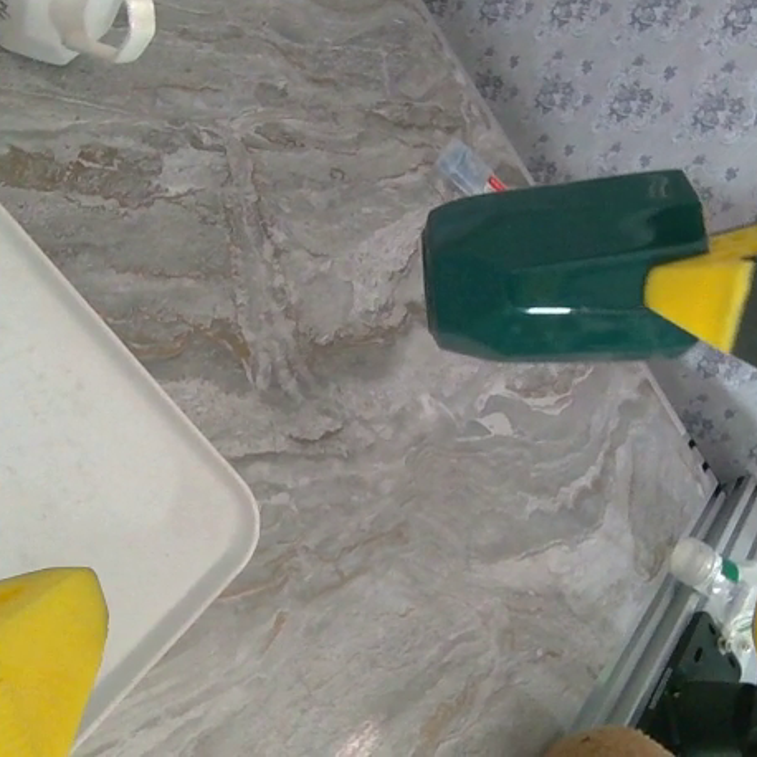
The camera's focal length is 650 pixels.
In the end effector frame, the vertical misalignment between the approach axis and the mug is 3.6in up.
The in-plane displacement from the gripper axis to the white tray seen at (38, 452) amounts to 7.6in to the left and 4.2in down.
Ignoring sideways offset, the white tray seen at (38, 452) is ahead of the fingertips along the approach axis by 7.8in.
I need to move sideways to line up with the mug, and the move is 8.2in to the left.
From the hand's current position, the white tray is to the left.
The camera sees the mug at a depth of 13.7in.
